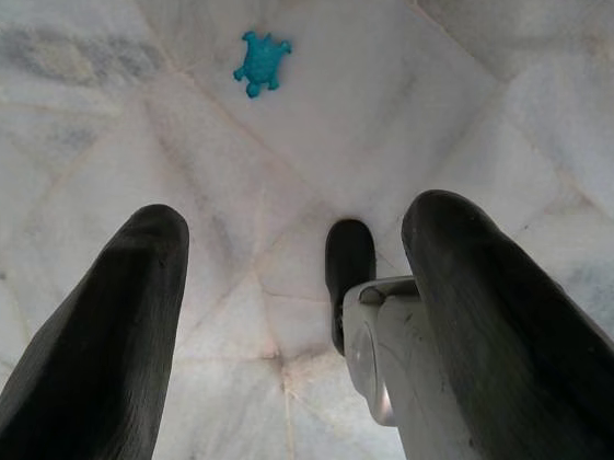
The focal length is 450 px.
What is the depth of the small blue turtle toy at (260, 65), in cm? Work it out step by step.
True size ≈ 9.3 cm
Opposite edges: (253, 97), (269, 32)
Size in the image = √((269 − 253)² + (97 − 32)²) = 67 px
Depth = focal length × true size ÷ size in the image = 450 × 9.3 ÷ 67 = 62.5 cm
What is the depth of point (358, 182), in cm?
63.6
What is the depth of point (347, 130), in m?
0.635
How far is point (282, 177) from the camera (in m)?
0.645
